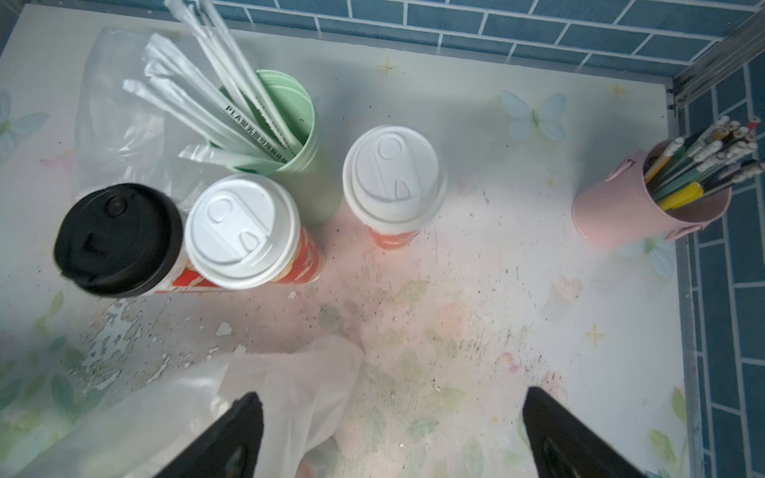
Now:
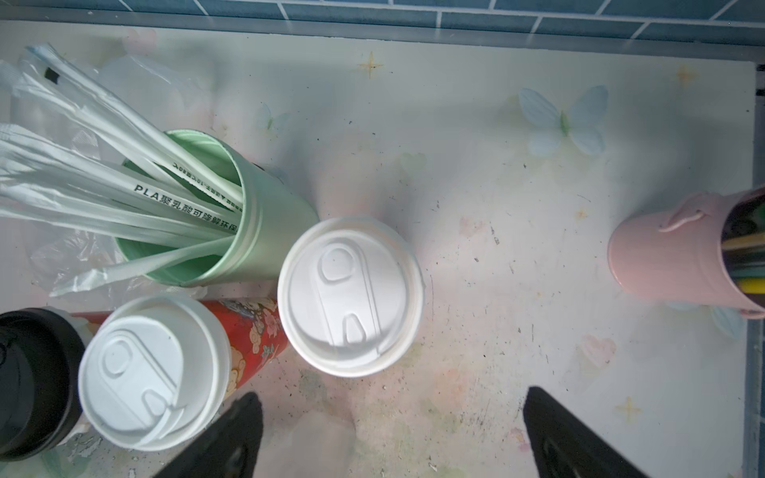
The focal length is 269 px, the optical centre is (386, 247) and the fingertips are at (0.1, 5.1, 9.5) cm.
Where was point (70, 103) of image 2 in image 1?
[205, 32]
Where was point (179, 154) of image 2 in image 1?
[260, 90]
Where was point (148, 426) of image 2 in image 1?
[242, 257]
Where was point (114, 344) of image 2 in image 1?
[218, 200]
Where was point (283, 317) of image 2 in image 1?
[349, 183]
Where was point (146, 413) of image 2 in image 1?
[242, 248]
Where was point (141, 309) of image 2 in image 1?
[240, 178]
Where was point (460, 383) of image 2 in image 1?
[459, 315]
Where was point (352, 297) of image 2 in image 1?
[401, 169]
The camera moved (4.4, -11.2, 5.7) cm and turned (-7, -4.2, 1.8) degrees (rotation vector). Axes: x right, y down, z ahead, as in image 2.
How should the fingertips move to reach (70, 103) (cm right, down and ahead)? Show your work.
Same point in image 1: (205, 32)
Lens distortion: small
Corrected for the turn = (205, 32) rotated by (7, 4.2, -1.8) degrees = (207, -9)
Parallax in x = 207 - 70 = 137 px
Pixels from centre = 207 - 386 = -179 px
Depth = (focal length * move right - pixels from centre * move ahead) / parallax = (269 * 4.4 - (-179) * 5.7) / 137 = (1183.6 - (-1020.3)) / 137 = 2203.9 / 137 = 16.1 cm
Right of the camera ~ -18.9 cm
Down from the camera ~ -8.1 cm
From the fingertips = (right, down, depth) - fingertips = (-18.9, -8.1, 16.1) - (0.1, 5.1, 9.5) = (-19.0, -13.2, 6.6) cm
Between the fingers? no
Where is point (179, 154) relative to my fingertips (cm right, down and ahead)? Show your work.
Same point in image 1: (260, 90)
Lens distortion: small, but non-square pixels can throw off triangulation
Depth ~ 20.1 cm
Right of the camera ~ -15.5 cm
Down from the camera ~ -6.5 cm
From the fingertips = (right, down, depth) - fingertips = (-15.5, -6.5, 20.1) - (0.1, 5.1, 9.5) = (-15.6, -11.6, 10.6) cm
Between the fingers? no
